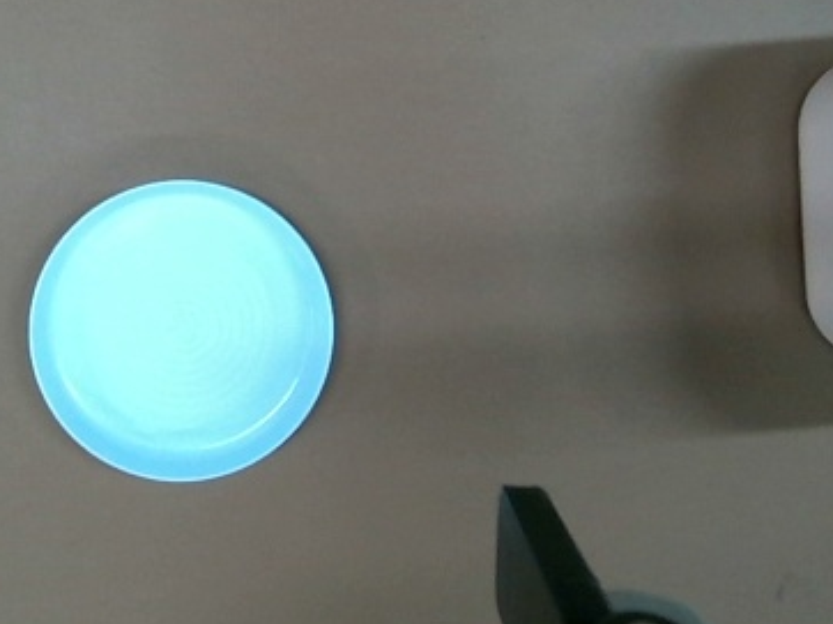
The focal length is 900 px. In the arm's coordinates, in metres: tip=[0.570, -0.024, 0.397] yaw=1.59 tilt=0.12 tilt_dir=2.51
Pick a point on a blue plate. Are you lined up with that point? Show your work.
Blue plate: at (182, 314)
Spot straight below the gripper: (230, 302)
Gap right in the picture: about -0.030 m
Gap up in the picture: about -0.006 m
Picture right, in the arm's axes = (cos(yaw), sin(yaw)) = (cos(1.59), sin(1.59)) = (-0.019, 1.000)
Picture up, in the arm's axes = (-sin(yaw), cos(yaw)) = (-1.000, -0.019)
Move = gap right * picture right + gap up * picture up = -0.030 * (-0.019, 1.000) + (-0.006) * (-1.000, -0.019) = (0.007, -0.030) m
Target = tip + move = (0.570, -0.024) + (0.007, -0.030) = (0.577, -0.054) m
Length of the move = sqrt(0.007^2 + (-0.030)^2) = 0.031 m
Lined up (within 0.02 m)? 0.031 >= 0.02, so no
